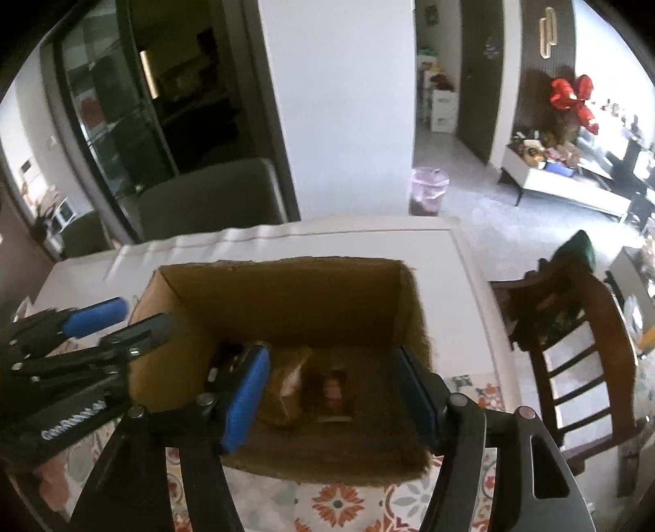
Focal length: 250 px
depth of point (314,156)
about 42.7 in
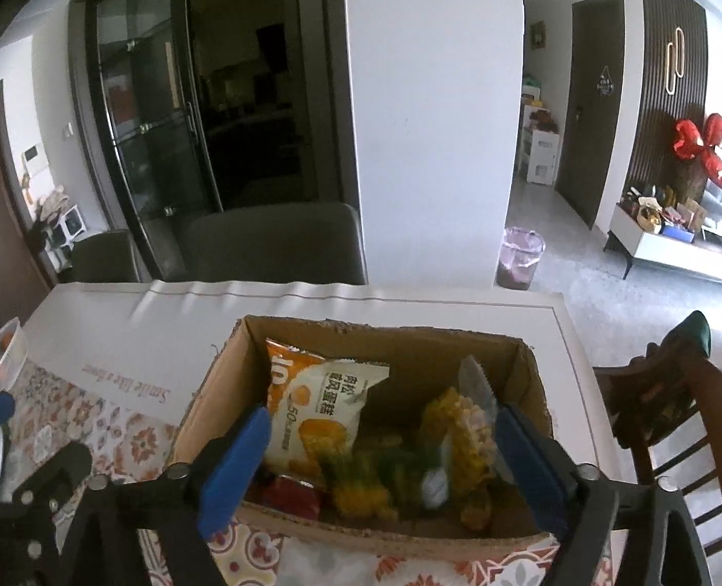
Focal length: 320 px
depth of point (428,427)
about 9.8 in
